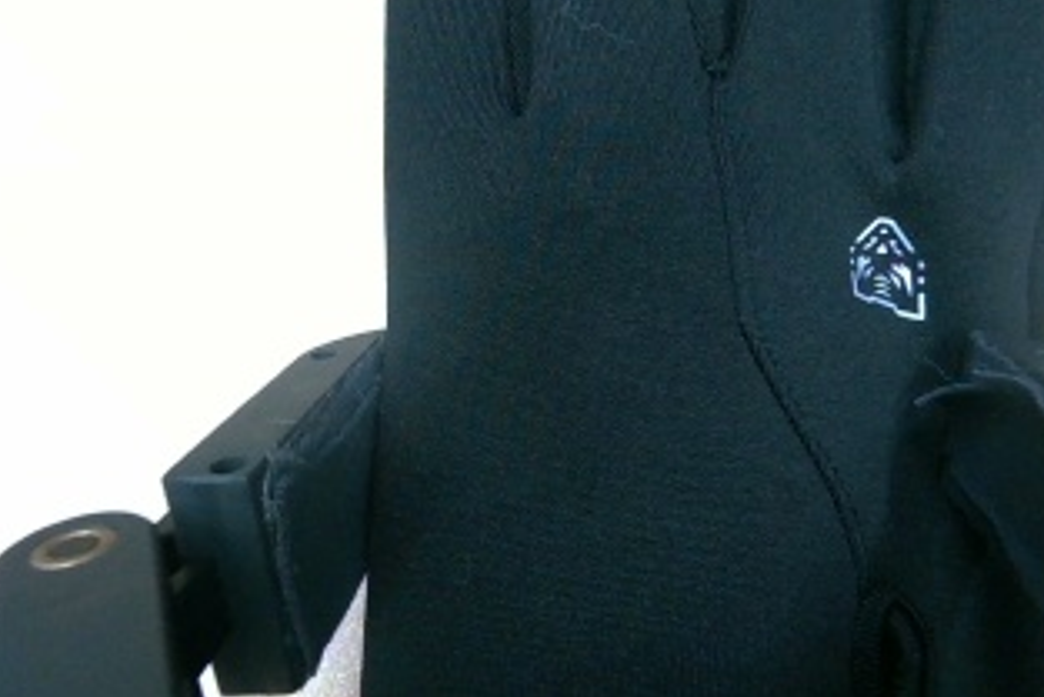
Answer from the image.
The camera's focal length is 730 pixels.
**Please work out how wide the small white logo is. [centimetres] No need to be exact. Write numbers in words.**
one centimetre

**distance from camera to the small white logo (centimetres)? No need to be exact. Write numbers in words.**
ten centimetres

